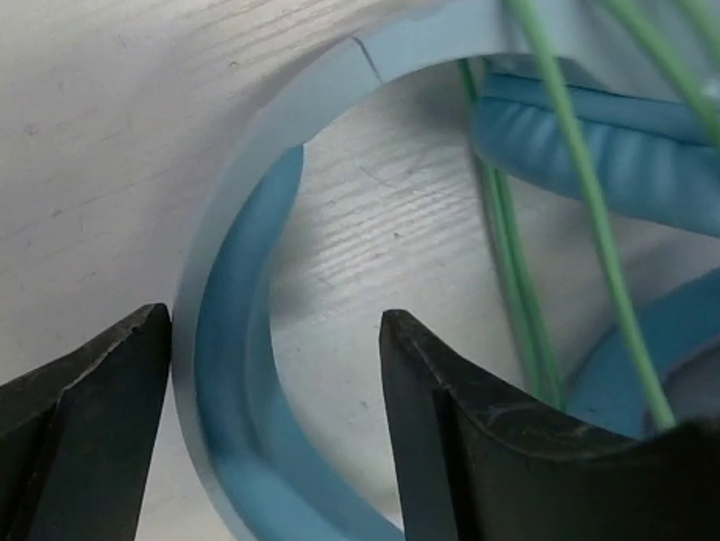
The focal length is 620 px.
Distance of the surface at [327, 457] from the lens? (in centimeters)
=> 21.0 centimeters
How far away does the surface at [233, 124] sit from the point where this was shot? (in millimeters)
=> 167 millimeters
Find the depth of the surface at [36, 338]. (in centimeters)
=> 16.9 centimeters
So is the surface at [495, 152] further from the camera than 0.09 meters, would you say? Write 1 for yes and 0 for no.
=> 1
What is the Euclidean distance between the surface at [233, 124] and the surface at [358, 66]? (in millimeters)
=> 57 millimeters
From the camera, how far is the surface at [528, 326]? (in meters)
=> 0.215 meters
